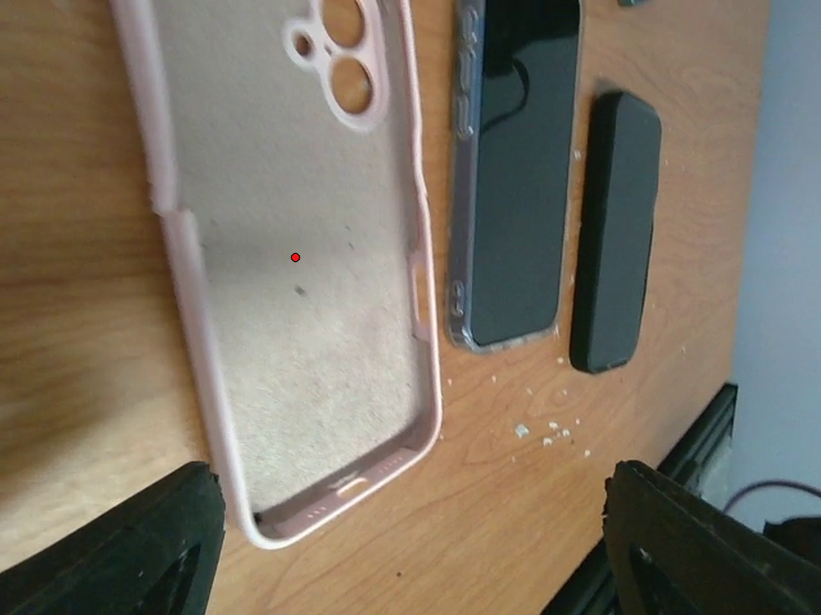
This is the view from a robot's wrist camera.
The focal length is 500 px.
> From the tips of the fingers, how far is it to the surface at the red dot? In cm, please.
~7.2 cm.
